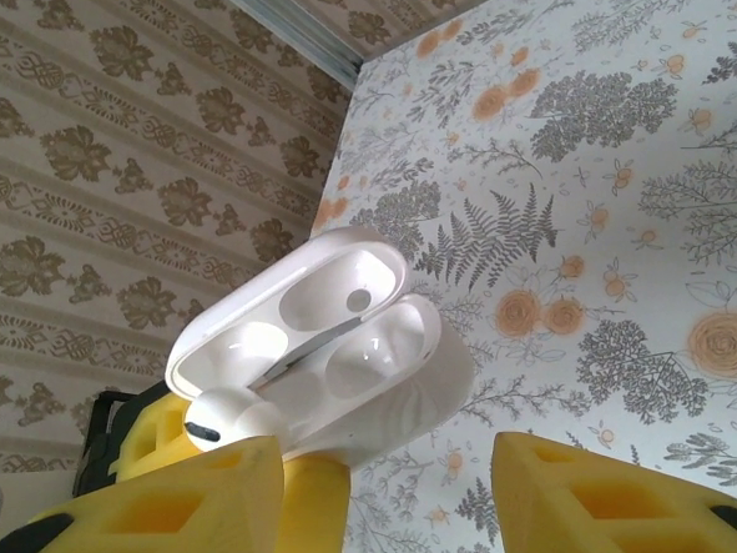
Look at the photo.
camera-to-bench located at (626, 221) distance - 35.3 centimetres
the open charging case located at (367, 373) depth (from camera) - 10.9 centimetres
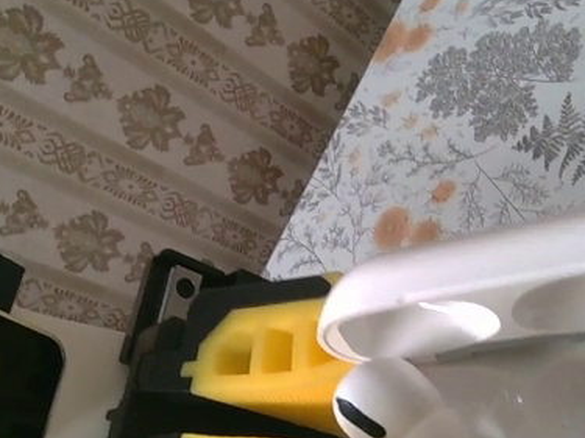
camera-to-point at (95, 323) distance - 64.8 centimetres
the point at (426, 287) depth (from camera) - 8.7 centimetres
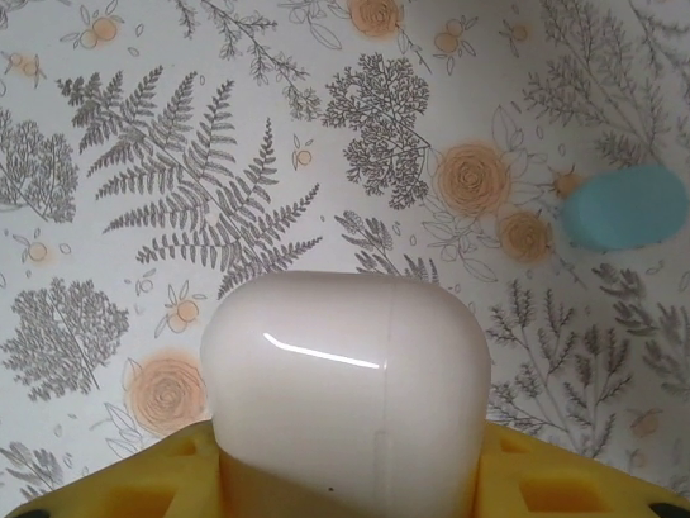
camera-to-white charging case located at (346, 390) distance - 6.7 centimetres
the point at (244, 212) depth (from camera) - 25.8 centimetres
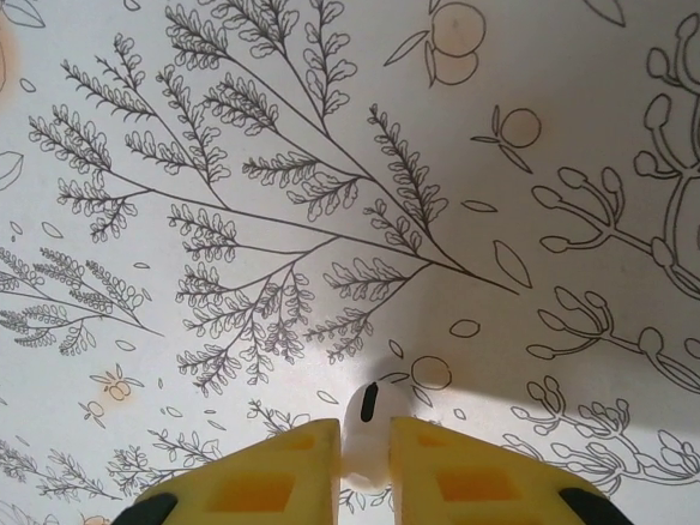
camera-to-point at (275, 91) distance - 9.5 centimetres
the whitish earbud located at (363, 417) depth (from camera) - 10.7 centimetres
